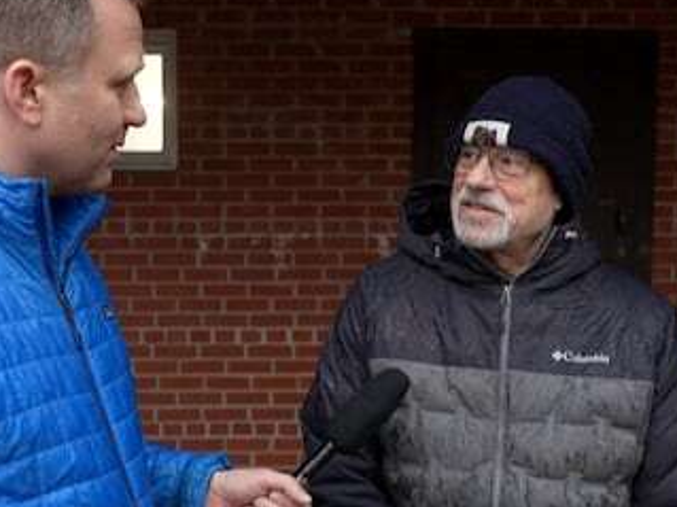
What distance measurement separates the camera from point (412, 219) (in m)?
2.09

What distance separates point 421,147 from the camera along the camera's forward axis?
5148mm

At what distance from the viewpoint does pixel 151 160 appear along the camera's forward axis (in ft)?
16.5

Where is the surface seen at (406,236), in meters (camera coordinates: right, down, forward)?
(0.13, -0.03, 2.05)

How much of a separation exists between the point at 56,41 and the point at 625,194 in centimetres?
433

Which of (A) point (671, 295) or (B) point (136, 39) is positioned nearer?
(B) point (136, 39)

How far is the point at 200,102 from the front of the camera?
5.05 meters

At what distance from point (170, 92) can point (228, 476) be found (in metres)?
3.53

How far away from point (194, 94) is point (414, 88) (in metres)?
1.05

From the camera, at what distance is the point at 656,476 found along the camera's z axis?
70.8 inches

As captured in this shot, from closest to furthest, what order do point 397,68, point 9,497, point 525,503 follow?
point 9,497
point 525,503
point 397,68

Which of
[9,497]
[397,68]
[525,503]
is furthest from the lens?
[397,68]

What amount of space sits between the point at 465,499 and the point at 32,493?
81 centimetres

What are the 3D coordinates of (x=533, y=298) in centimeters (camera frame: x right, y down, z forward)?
(34, 8, 189)

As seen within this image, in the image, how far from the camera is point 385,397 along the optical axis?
1682mm

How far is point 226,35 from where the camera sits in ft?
16.5

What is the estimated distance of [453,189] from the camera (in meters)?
2.00

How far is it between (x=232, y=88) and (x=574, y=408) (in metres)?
3.53

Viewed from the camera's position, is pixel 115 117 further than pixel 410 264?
No

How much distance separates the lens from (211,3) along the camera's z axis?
5.00 m

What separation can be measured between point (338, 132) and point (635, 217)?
4.95ft

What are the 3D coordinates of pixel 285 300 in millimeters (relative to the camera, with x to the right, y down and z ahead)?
(-258, 227, 5151)

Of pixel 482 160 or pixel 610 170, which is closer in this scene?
pixel 482 160
